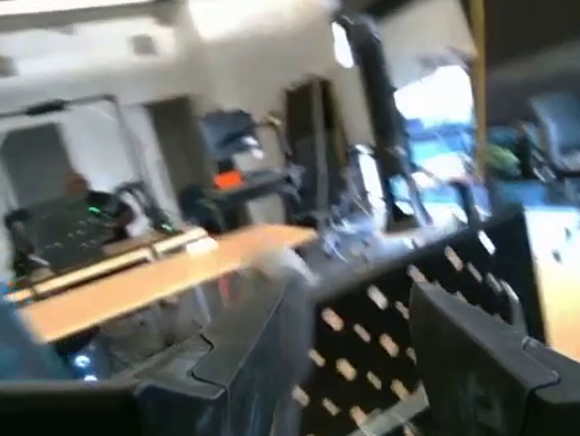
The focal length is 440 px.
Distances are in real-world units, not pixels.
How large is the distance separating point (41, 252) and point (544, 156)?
10.313 ft

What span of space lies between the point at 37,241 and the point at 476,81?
3.439 m

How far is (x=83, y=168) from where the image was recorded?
3.675 m

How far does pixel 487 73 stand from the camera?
10.836 ft

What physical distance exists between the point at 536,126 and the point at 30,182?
141.84 inches

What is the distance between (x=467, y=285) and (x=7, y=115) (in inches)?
161.93

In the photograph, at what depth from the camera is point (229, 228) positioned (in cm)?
351.2

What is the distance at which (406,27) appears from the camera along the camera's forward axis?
12.548ft

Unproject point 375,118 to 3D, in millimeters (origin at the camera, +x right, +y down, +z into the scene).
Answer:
(493, -571, 2511)

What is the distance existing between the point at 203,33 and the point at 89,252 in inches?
88.01

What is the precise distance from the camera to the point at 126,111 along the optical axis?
3.920 meters

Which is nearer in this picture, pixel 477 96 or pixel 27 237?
pixel 27 237

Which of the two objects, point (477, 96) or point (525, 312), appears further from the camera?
point (477, 96)

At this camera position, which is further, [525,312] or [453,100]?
[453,100]

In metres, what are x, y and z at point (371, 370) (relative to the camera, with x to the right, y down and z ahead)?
(0.038, 0.071, 0.200)

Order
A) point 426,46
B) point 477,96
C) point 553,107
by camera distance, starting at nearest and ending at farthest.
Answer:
1. point 553,107
2. point 477,96
3. point 426,46

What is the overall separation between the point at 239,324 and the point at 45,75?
434.0cm

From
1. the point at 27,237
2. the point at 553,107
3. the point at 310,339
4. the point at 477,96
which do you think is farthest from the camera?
the point at 477,96

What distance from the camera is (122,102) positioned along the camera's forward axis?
391.1 centimetres

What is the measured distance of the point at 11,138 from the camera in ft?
11.583

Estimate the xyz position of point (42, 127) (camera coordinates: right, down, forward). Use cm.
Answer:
(-198.0, -72.0, 359.3)

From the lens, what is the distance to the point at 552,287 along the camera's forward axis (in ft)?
3.290

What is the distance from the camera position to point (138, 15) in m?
3.915
